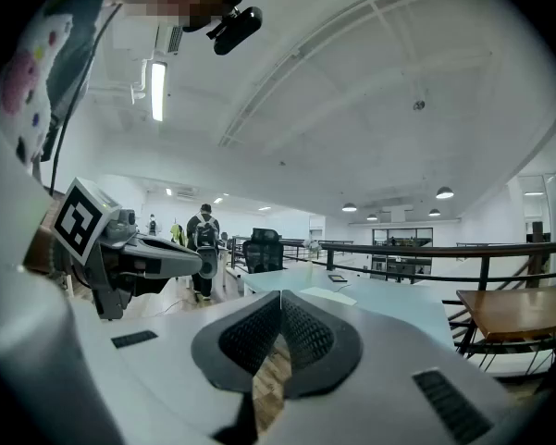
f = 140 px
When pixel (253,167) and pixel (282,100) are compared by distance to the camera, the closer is pixel (282,100).
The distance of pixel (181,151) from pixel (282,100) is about 2.5 meters.
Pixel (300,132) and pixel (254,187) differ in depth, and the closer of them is pixel (300,132).
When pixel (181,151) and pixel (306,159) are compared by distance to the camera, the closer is pixel (181,151).
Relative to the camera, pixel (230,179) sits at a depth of 3.5 meters.
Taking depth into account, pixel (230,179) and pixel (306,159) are 2.2 meters apart.
